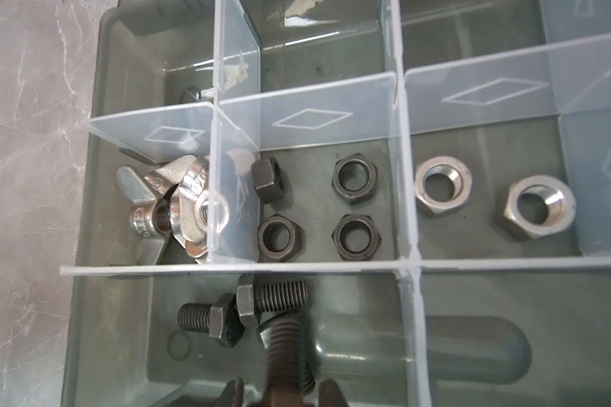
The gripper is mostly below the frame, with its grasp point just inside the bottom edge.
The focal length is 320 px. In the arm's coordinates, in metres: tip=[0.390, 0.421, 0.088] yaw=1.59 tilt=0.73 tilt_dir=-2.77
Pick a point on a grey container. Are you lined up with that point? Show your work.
Grey container: at (103, 382)
Going straight down, the gripper lands at: (316, 352)
Gap right in the image ≈ -0.101 m
Gap up in the image ≈ -0.012 m
Image right, in the arm's axes = (cos(yaw), sin(yaw)) = (cos(1.59), sin(1.59)) = (-0.019, 1.000)
Image up, in the arm's axes = (-sin(yaw), cos(yaw)) = (-1.000, -0.019)
Move = gap right × image right + gap up × image up = -0.101 × (-0.019, 1.000) + (-0.012) × (-1.000, -0.019) = (0.014, -0.101) m
New position = tip + move = (0.390, 0.421) + (0.014, -0.101) = (0.404, 0.320) m
Length of the move = √(0.014² + (-0.101)²) = 0.102 m
Lined up (within 0.02 m)? 0.102 ≥ 0.02, so no
